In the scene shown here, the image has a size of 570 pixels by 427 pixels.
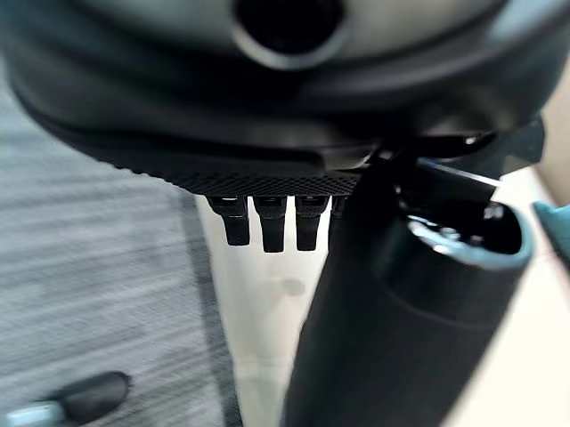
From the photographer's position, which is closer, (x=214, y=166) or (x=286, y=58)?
(x=286, y=58)

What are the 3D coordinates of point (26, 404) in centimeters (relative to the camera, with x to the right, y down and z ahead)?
(-47.8, 31.8, 46.0)

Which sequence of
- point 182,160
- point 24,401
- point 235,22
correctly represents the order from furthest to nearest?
point 24,401, point 182,160, point 235,22

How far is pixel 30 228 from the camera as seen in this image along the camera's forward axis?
1.827 ft

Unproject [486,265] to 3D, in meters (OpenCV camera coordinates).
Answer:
(0.036, 0.008, 0.052)

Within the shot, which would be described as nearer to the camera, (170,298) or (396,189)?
(396,189)

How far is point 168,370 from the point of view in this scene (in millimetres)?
559

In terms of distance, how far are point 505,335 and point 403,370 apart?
34.3 centimetres

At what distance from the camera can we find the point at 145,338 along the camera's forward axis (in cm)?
56.2

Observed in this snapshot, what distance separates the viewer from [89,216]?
1.976ft

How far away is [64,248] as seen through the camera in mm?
565

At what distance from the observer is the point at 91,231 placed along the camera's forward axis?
0.594m

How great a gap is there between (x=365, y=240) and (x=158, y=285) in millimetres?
647

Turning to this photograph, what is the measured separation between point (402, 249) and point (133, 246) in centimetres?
68.3

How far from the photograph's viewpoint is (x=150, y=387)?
1.770ft

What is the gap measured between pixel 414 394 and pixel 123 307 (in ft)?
2.136

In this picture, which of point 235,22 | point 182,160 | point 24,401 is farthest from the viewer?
point 24,401

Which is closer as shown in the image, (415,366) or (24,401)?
(415,366)

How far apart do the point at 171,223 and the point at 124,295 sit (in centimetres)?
18.5

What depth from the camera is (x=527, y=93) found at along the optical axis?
0.160 ft

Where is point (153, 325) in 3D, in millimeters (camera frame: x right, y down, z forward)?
(-307, 216, 575)

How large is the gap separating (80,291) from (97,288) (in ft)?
0.095

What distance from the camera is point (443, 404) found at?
68mm
